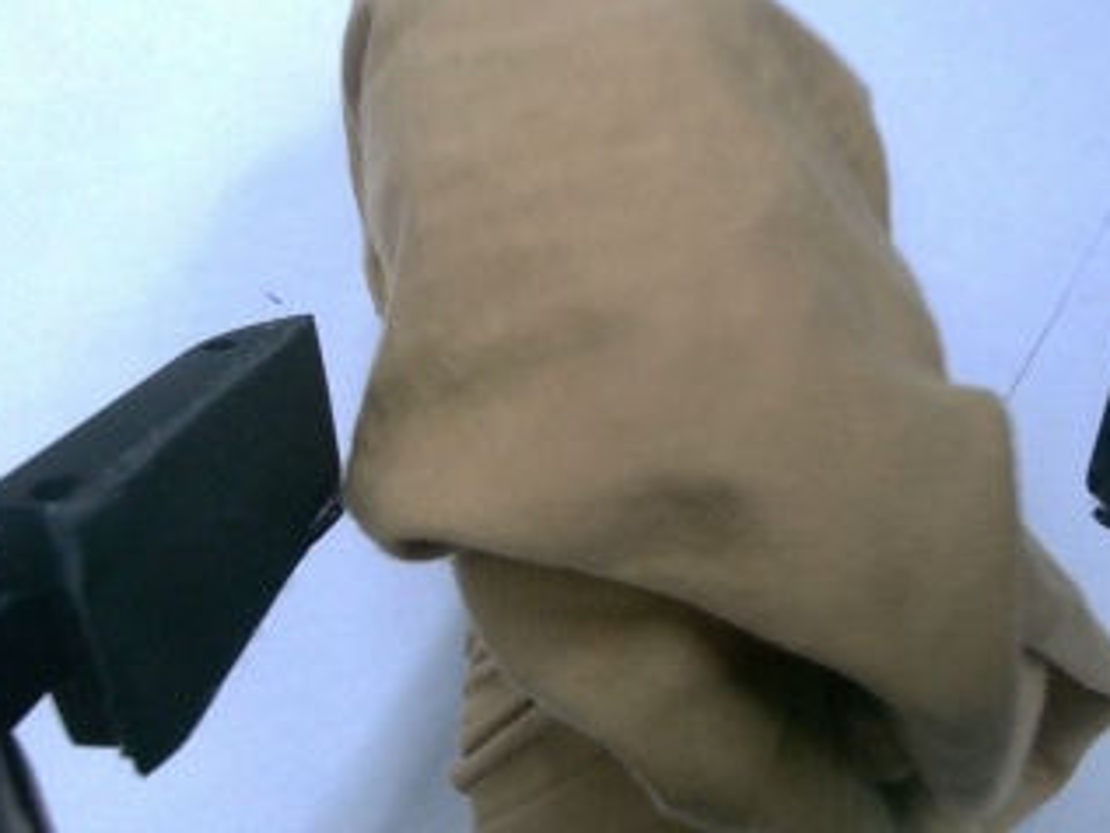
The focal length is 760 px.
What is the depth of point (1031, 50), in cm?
21.3
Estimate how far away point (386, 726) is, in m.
0.15
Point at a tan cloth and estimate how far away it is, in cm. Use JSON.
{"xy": [663, 673], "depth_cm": 6.0}
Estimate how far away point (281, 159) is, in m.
0.19
